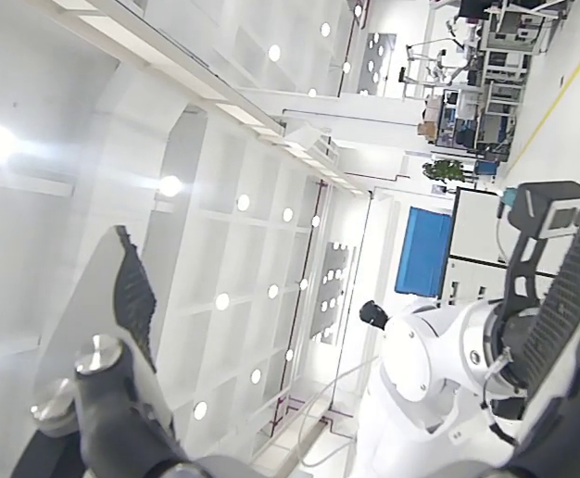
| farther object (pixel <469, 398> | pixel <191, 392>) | Pixel <191, 392>. |
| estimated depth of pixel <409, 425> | 0.39 m. |
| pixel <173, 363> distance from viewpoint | 4.78 m. |
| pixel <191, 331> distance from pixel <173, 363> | 0.37 m. |
